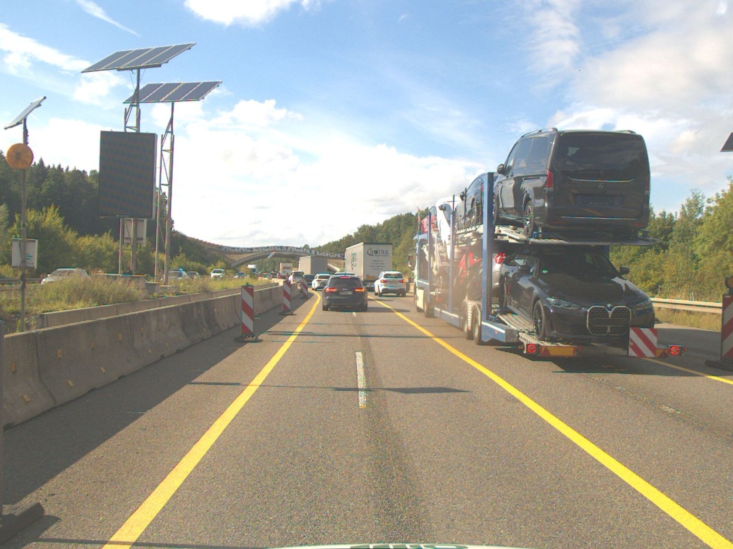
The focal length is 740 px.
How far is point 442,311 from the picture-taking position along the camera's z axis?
2236cm

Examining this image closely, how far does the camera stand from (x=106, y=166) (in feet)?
61.2

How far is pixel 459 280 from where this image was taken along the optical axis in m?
20.2

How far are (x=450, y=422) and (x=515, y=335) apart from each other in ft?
18.4

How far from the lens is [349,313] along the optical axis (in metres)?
28.1

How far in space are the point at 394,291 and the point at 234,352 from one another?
118 feet

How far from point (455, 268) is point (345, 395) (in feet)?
35.7

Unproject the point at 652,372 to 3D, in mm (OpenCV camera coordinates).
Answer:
(4464, 1463, 11538)

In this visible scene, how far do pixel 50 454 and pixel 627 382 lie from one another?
8.48 metres

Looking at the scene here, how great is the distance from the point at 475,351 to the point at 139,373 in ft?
21.7

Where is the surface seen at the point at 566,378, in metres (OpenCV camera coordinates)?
(2.96, 1.47, 10.98)

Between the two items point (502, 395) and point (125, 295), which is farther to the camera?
point (125, 295)

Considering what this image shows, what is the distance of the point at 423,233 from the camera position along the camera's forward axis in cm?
2837

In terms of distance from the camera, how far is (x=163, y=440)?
665 centimetres

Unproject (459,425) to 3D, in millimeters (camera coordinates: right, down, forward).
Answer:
(940, 1450, 7458)

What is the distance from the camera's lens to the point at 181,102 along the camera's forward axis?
2227 centimetres

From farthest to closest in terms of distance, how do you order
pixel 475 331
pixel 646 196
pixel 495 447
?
pixel 475 331 > pixel 646 196 > pixel 495 447

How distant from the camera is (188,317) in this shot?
1564 cm

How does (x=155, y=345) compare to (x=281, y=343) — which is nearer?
(x=155, y=345)

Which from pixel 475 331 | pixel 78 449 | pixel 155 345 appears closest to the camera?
pixel 78 449

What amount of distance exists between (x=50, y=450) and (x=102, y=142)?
51.1ft

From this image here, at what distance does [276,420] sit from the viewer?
774 centimetres

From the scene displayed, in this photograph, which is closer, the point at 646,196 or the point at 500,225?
the point at 646,196
